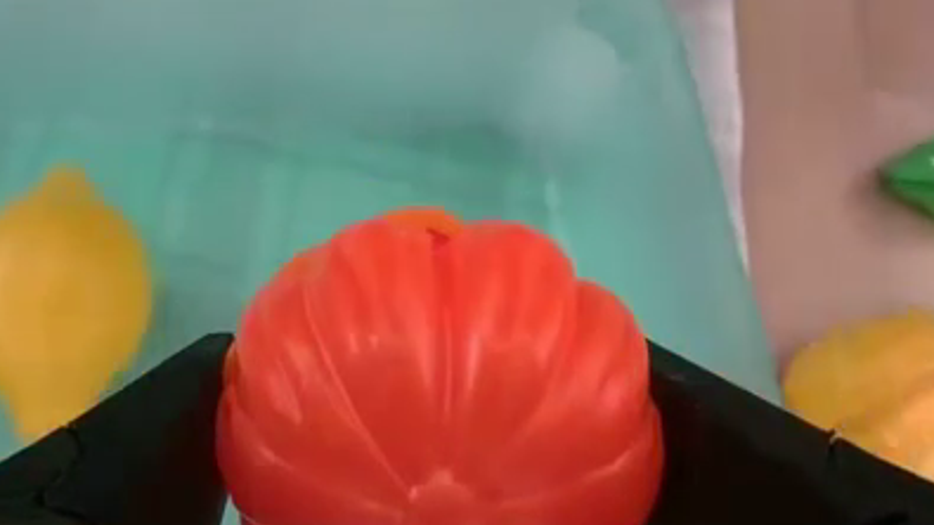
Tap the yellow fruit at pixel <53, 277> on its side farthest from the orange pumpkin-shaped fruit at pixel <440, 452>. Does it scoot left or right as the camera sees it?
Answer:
Right.
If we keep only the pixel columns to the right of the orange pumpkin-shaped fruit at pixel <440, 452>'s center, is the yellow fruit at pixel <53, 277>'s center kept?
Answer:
No.
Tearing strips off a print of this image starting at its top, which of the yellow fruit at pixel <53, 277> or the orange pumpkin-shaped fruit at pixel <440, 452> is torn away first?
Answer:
The yellow fruit.
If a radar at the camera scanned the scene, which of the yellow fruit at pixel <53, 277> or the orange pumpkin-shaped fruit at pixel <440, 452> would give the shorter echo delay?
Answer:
The orange pumpkin-shaped fruit.
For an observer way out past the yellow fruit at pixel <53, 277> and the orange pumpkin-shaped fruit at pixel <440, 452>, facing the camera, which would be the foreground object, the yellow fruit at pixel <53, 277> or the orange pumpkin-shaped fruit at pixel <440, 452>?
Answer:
The yellow fruit.
